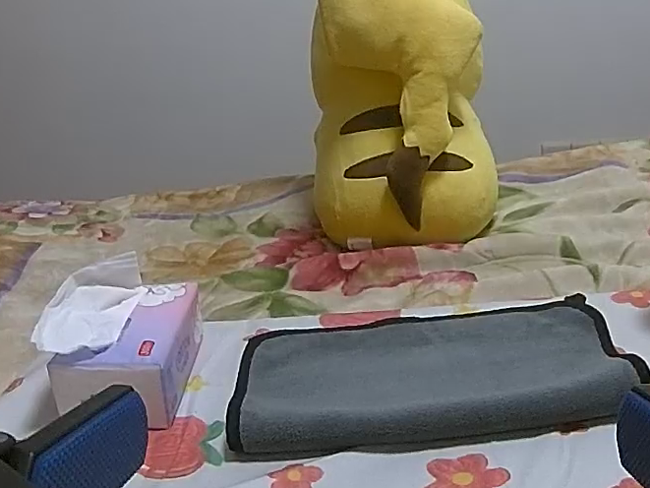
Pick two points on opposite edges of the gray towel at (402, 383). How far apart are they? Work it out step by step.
Physical size ~ 29.4 cm
Edge pixels: (229, 404), (631, 356)
Size in pixels = sqrt((631 - 229)**2 + (404 - 356)**2) = 405 px
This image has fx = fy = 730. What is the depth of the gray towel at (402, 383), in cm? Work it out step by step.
Depth = focal length * physical size / size in pixels = 730 * 29.4 / 405 = 53.0 cm
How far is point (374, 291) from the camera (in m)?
0.780
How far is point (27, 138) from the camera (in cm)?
182.1
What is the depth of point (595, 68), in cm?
192.2
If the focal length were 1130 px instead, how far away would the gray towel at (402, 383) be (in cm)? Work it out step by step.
Depth = focal length * physical size / size in pixels = 1130 * 29.4 / 405 = 82.0 cm
